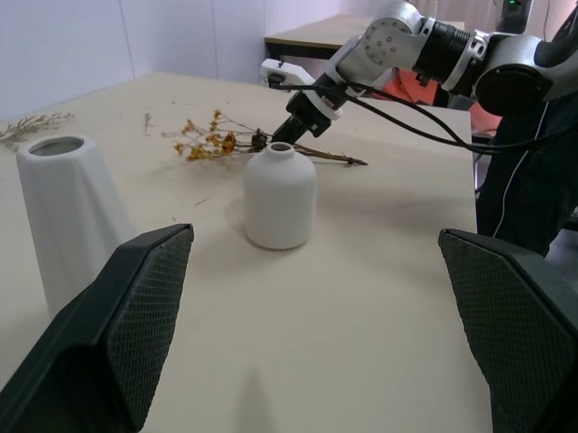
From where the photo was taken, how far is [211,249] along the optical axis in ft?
1.186

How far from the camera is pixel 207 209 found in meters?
0.422

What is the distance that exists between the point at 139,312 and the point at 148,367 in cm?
1.3

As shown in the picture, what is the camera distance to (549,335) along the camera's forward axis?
0.061 metres

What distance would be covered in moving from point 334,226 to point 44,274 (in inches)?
10.46

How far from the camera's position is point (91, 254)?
0.812ft

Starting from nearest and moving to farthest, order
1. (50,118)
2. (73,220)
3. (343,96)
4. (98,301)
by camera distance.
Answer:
(98,301), (73,220), (343,96), (50,118)

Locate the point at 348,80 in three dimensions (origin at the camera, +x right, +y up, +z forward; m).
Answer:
(0.071, 0.162, 0.437)

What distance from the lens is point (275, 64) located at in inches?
18.05

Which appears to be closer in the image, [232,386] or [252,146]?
[232,386]

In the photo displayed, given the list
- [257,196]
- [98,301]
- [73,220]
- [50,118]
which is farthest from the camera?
[50,118]

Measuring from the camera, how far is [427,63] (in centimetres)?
38.5

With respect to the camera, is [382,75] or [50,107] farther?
[50,107]

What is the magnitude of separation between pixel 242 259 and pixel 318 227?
0.095 meters

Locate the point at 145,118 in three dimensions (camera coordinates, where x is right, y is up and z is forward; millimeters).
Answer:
(-259, 176, 661)

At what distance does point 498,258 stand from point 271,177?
0.885ft

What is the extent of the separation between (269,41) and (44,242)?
136.6 cm

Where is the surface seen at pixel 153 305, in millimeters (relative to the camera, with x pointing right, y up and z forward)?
(-28, -18, 75)

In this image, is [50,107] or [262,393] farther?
[50,107]

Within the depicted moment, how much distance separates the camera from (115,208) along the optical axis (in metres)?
0.244

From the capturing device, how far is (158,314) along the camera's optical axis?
7.7 cm

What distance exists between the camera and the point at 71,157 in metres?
0.220

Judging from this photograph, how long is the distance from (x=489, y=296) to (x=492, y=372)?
1.6 centimetres
